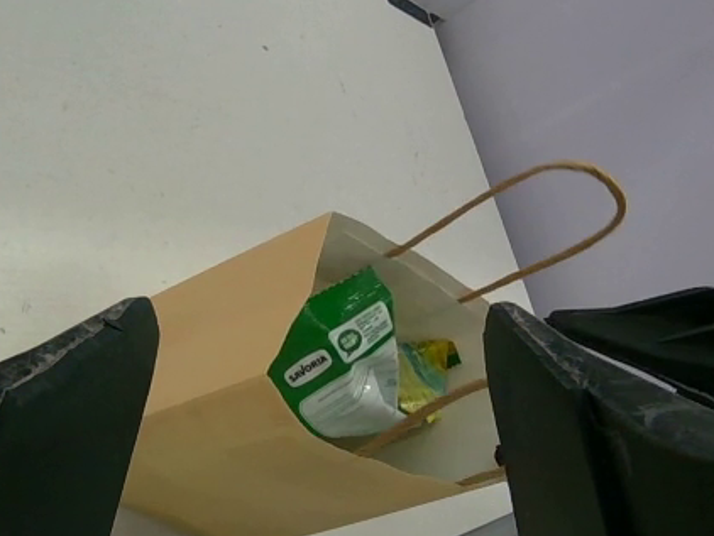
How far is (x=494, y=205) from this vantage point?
2.987 feet

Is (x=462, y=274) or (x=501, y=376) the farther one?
(x=462, y=274)

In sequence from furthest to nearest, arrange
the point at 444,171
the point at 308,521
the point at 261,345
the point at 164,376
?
1. the point at 444,171
2. the point at 308,521
3. the point at 164,376
4. the point at 261,345

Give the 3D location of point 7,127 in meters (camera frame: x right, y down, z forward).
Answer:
(-0.221, -0.089, 0.409)

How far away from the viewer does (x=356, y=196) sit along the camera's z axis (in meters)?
0.667

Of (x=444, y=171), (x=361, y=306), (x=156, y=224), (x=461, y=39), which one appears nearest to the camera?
(x=361, y=306)

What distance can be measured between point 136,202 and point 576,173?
25.01 inches

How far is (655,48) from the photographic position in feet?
2.768

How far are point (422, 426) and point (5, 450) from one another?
287 mm

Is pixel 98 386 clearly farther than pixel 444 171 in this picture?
No

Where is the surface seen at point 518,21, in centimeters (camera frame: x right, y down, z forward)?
(23.9, -36.5, 96.9)

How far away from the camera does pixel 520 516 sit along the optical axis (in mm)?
122

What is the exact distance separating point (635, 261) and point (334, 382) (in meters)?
0.666

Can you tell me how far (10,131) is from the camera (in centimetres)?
41.0

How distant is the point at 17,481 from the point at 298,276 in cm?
16.8

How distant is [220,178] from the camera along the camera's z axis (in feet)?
1.754

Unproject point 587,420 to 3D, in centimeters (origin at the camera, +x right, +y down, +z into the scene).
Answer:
(3.0, 2.0, 8.8)

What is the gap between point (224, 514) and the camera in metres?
0.359

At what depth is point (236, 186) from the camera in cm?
54.3

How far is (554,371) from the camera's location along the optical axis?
0.102 m

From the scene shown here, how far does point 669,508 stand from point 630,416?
0.054ft

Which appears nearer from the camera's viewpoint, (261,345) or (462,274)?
(261,345)

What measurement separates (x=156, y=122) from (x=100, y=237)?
0.118 metres
